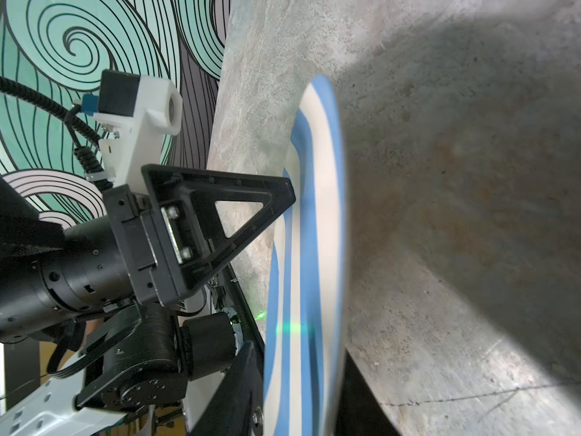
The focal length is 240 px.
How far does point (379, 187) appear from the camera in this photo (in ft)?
0.490

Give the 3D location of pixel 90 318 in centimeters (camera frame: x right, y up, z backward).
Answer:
(-14.3, -6.7, -17.5)

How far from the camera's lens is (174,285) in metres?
0.121

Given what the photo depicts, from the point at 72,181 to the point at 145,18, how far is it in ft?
0.908

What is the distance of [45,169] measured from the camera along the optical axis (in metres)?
0.394

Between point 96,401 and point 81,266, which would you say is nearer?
point 81,266

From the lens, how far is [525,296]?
96 millimetres

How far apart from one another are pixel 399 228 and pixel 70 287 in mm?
201

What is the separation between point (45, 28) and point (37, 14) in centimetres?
1.3

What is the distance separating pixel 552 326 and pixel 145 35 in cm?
51.0

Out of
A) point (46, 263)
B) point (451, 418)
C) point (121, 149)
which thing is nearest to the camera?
point (451, 418)

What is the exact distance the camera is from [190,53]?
400mm

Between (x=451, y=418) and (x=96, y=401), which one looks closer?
(x=451, y=418)

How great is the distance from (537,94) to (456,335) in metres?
0.099

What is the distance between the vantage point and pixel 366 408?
0.064 metres

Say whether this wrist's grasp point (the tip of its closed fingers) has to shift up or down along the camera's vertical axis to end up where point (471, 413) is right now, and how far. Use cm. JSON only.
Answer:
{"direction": "down", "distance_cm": 3.3}

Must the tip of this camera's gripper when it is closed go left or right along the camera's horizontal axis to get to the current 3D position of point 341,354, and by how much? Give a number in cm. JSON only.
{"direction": "right", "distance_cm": 1.7}

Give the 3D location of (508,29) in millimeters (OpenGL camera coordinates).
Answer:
(88, 72, -98)

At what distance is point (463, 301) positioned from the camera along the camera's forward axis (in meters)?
0.113

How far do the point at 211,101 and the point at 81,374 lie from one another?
15.99 inches

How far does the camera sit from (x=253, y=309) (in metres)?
0.300

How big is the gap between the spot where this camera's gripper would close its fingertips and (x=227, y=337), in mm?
224

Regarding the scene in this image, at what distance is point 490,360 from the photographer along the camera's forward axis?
105 millimetres

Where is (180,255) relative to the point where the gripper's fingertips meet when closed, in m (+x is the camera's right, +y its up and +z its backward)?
(-0.054, 0.032, -0.027)

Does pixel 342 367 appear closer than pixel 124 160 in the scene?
Yes

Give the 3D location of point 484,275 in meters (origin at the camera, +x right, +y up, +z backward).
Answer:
(0.084, -0.023, -0.107)

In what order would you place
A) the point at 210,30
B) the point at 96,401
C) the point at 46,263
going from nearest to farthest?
the point at 46,263 → the point at 96,401 → the point at 210,30
